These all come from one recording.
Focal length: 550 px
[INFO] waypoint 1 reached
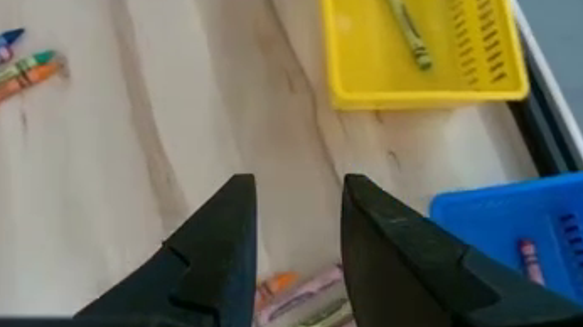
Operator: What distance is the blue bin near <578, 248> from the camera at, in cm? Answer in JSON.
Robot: {"result_cm": 33.7}
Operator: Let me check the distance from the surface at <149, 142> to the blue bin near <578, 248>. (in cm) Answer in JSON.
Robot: {"result_cm": 26.3}
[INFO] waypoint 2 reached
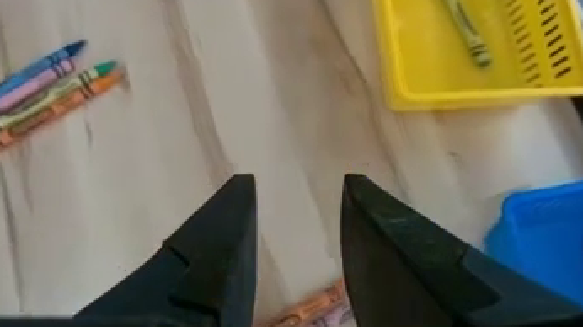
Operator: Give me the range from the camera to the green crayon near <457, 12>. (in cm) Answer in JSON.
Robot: {"result_cm": 36.3}
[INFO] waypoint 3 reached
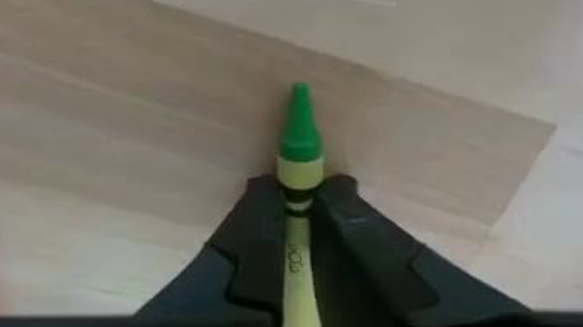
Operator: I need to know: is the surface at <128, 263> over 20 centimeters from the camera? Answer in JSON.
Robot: {"result": false}
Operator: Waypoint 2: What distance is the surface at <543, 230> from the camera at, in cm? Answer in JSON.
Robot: {"result_cm": 33.8}
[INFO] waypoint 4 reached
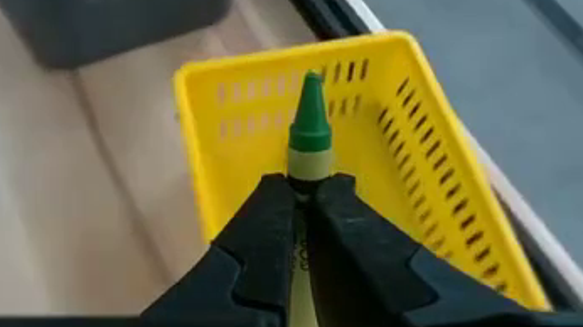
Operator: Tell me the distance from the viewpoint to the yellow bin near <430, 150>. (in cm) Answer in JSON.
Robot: {"result_cm": 24.5}
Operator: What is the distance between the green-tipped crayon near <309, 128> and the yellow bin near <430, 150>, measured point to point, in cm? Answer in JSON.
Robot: {"result_cm": 15.6}
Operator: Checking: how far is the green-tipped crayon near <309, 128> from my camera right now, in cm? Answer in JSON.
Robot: {"result_cm": 10.1}
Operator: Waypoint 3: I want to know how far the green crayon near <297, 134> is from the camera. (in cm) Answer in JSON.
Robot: {"result_cm": 9.9}
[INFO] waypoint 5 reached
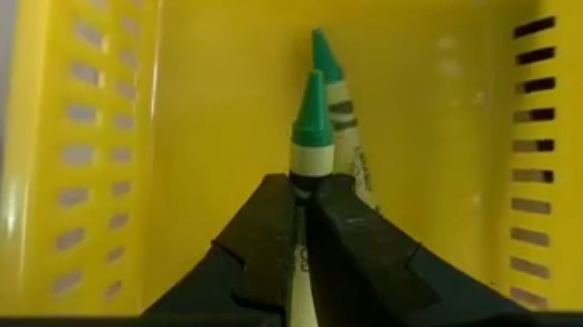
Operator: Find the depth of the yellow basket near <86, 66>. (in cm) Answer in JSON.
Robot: {"result_cm": 8.9}
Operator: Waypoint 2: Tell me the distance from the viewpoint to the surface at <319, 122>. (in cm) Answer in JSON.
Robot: {"result_cm": 34.5}
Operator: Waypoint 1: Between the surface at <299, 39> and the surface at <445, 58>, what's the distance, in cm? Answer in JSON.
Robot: {"result_cm": 9.9}
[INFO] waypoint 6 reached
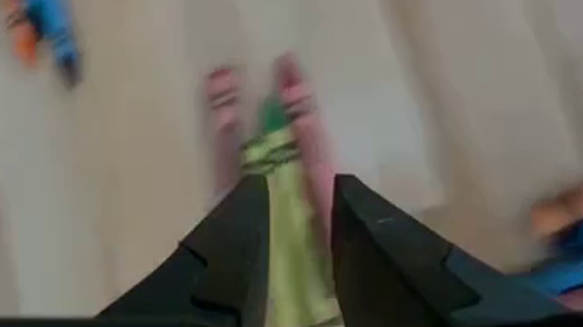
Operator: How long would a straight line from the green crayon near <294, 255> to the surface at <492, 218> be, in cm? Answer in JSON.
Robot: {"result_cm": 6.6}
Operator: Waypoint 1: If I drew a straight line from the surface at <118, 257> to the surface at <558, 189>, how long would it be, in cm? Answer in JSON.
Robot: {"result_cm": 24.5}
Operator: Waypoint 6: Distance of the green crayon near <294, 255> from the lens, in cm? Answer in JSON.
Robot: {"result_cm": 19.0}
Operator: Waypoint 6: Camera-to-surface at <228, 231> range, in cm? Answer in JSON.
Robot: {"result_cm": 8.0}
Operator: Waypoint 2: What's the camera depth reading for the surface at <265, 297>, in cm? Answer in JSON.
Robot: {"result_cm": 31.6}
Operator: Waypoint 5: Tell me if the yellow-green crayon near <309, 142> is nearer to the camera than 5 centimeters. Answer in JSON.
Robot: {"result": false}
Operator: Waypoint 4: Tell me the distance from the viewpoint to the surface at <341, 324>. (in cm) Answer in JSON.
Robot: {"result_cm": 8.3}
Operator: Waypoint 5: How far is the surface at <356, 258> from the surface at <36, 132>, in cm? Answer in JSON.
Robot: {"result_cm": 4.7}
